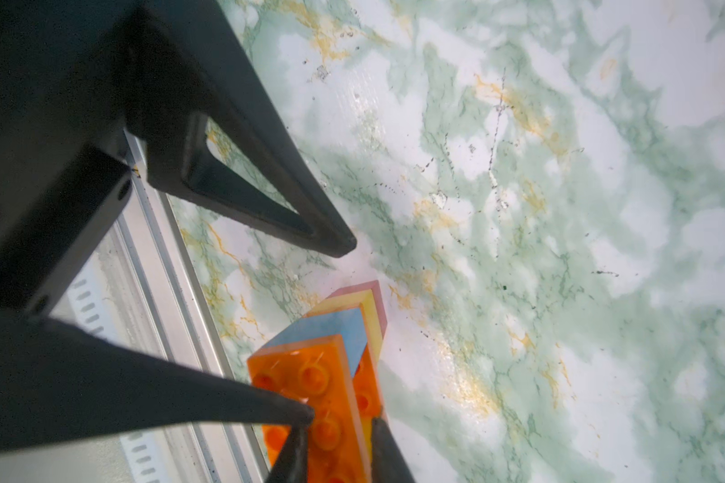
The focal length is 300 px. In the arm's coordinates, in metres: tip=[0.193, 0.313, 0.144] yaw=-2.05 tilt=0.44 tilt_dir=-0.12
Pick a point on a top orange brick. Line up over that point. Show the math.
Top orange brick: at (311, 371)
Where the gripper would land: (346, 440)
Offset right in the image ≈ -0.011 m
Offset up in the image ≈ 0.020 m
Image right, in the arm's axes = (cos(yaw), sin(yaw)) = (cos(-2.05), sin(-2.05)) = (-0.461, -0.887)
Image up, in the arm's axes = (-sin(yaw), cos(yaw)) = (0.887, -0.461)
Move = offset right · image right + offset up · image up = -0.011 · (-0.461, -0.887) + 0.020 · (0.887, -0.461) = (0.023, 0.001) m
Target = tip + move = (0.193, 0.313) + (0.023, 0.001) = (0.216, 0.314) m
Length of the move = √(0.023² + 0.001²) = 0.023 m
Already lined up (within 0.02 m)? 0.023 ≥ 0.02, so no
